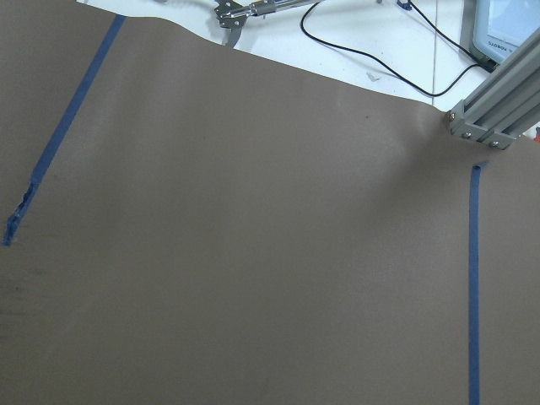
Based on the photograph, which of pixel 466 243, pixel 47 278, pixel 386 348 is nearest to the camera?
pixel 47 278

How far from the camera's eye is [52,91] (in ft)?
1.18

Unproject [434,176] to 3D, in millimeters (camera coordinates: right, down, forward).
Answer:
(168, -29, 402)

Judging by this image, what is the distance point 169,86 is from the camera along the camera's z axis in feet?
1.27

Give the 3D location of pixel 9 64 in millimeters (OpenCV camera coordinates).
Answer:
(-243, -131, 363)

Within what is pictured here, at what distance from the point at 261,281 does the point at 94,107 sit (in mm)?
221

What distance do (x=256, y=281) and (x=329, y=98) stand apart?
21.1cm

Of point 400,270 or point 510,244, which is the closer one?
point 400,270

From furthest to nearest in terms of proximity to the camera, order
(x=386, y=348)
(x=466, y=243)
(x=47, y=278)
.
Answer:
1. (x=466, y=243)
2. (x=386, y=348)
3. (x=47, y=278)

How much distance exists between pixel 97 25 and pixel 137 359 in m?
0.33

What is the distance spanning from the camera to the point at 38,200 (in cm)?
32.1

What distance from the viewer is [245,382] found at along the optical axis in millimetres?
297

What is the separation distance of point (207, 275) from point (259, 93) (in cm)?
19.4

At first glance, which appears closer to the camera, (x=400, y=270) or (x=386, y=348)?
(x=386, y=348)

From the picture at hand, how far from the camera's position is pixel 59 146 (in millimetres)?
342

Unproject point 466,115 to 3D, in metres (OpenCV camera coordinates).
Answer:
(0.199, -0.091, 0.399)

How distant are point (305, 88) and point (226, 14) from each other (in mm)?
209

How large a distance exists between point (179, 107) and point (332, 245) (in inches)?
7.71

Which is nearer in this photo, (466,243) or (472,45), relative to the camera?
(466,243)

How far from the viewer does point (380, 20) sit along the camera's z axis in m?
0.62

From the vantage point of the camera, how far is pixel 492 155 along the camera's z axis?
16.79 inches

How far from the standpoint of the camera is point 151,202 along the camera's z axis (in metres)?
0.34

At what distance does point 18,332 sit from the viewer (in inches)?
11.14
